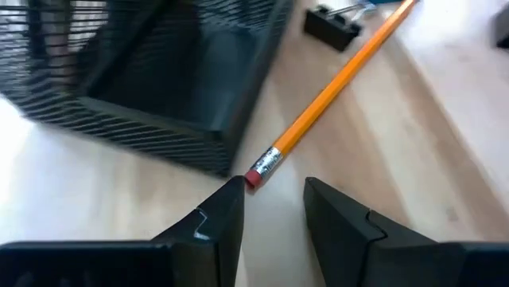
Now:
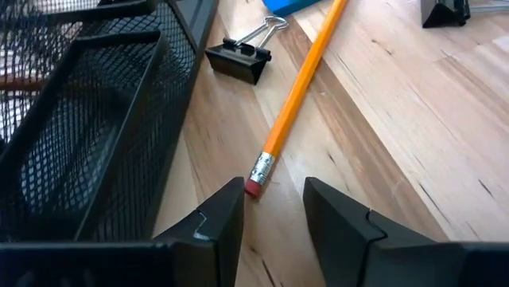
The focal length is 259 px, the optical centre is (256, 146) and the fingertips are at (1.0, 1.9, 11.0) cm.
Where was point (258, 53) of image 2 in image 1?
[353, 26]
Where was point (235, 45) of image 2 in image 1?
[327, 14]
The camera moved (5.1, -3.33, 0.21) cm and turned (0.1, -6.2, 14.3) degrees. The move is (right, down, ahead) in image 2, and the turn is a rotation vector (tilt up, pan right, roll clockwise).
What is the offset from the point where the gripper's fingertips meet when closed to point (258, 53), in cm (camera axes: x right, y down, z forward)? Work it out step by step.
In image 1: (353, 26)
Lens distortion: small
Without the rotation = (353, 26) rotated by (-0.1, 6.2, -14.3) degrees = (351, -3)
Parallax in x = 351 - 258 = 93 px
Pixels from centre = 351 - 256 = 95 px
Depth = (focal length * move right - pixels from centre * move ahead) / parallax = (259 * 5.1 - 95 * 0.21) / 93 = (1320.9 - 19.95) / 93 = 1300.95 / 93 = 14.0 cm
Right of the camera = (x - centre x) * depth / focal length = (258 - 256) * 14.0 / 259 = 0.1 cm
Down from the camera = (y - centre y) * depth / focal length = (53 - 146) * 14.0 / 259 = -5.0 cm
From the fingertips = (right, down, depth) - fingertips = (0.1, -5.0, 14.0) - (1.0, 1.9, 11.0) = (-0.9, -6.9, 3.0) cm
Between the fingers? no
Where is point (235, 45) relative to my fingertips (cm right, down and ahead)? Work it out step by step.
In image 1: (327, 14)
Lens distortion: small
Without the rotation = (327, 14) rotated by (-0.1, 6.2, -14.3) degrees = (321, -7)
Parallax in x = 321 - 235 = 86 px
Pixels from centre = 321 - 256 = 65 px
Depth = (focal length * move right - pixels from centre * move ahead) / parallax = (259 * 5.1 - 65 * 0.21) / 86 = (1320.9 - 13.65) / 86 = 1307.25 / 86 = 15.2 cm
Right of the camera = (x - centre x) * depth / focal length = (235 - 256) * 15.2 / 259 = -1.2 cm
Down from the camera = (y - centre y) * depth / focal length = (45 - 146) * 15.2 / 259 = -5.9 cm
From the fingertips = (right, down, depth) - fingertips = (-1.2, -5.9, 15.2) - (1.0, 1.9, 11.0) = (-2.2, -7.8, 4.2) cm
Between the fingers? no
